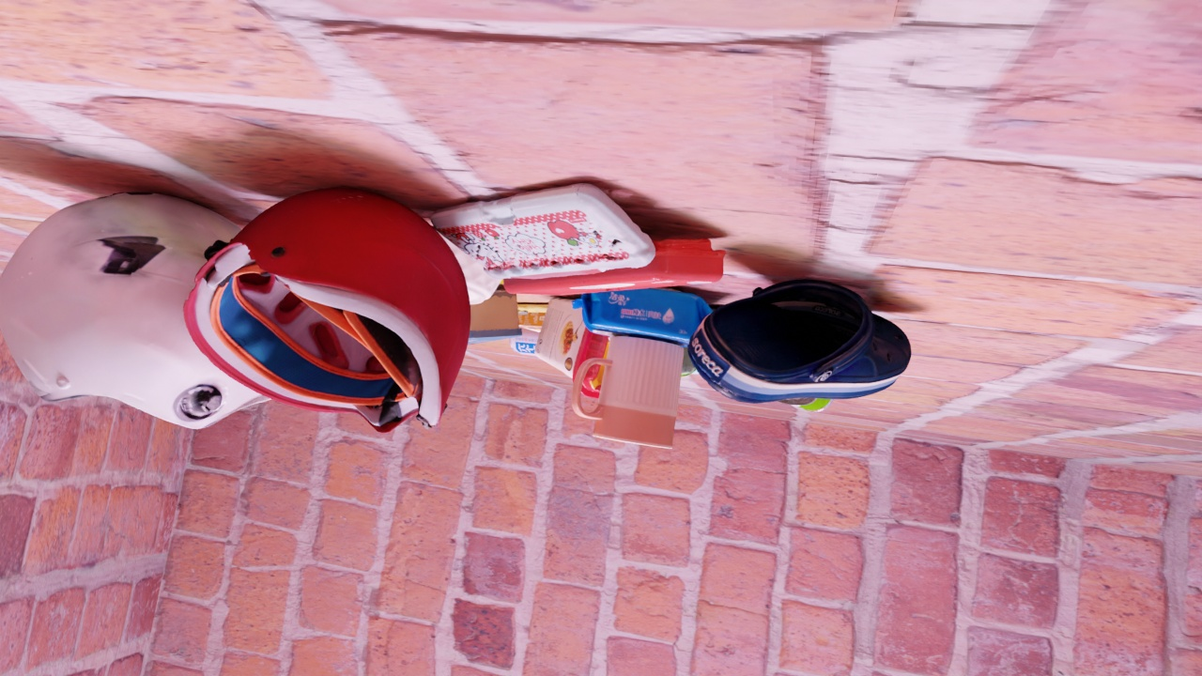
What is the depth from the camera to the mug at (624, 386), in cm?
88.9
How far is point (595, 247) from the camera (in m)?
0.631
